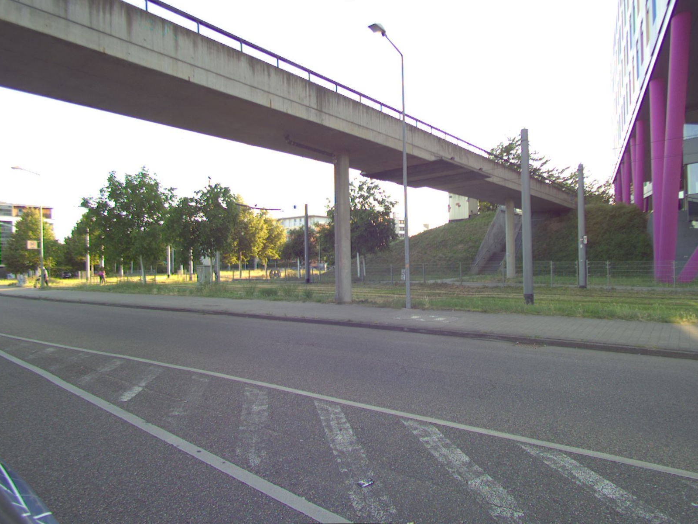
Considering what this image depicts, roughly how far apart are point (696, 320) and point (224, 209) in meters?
21.3

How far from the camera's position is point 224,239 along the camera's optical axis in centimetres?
2438

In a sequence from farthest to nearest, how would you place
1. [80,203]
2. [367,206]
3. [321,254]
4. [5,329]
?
[321,254] > [367,206] > [80,203] > [5,329]

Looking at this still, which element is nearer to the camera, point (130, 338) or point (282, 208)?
point (130, 338)

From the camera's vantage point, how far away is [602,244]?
32484 mm

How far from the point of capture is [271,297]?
19.0 m

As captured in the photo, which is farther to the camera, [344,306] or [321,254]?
[321,254]

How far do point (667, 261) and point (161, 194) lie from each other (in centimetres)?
3125

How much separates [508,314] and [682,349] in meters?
5.04

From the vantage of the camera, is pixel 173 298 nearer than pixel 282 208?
Yes

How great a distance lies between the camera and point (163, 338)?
961 cm

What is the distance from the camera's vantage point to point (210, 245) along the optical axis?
24354 mm

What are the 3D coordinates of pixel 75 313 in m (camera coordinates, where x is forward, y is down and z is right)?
(15.68, 1.79, -9.80)

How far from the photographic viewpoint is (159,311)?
1629 cm

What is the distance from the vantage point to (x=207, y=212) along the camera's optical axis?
23733 mm

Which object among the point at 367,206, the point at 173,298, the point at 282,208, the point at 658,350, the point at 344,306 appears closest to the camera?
the point at 658,350

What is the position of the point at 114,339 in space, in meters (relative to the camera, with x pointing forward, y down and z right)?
(9.38, 1.61, -5.04)

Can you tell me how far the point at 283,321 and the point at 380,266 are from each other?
3113 cm

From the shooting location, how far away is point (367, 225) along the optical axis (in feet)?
109

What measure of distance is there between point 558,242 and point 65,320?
3389 cm

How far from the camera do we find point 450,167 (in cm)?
2052

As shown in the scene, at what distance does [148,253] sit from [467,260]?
25.8 m

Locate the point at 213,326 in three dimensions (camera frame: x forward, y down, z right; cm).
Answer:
(1167, 167, -361)
